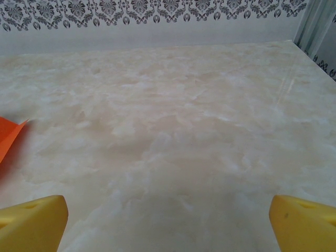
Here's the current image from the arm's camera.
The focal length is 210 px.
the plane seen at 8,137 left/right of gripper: Left.
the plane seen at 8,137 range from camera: 10 inches.
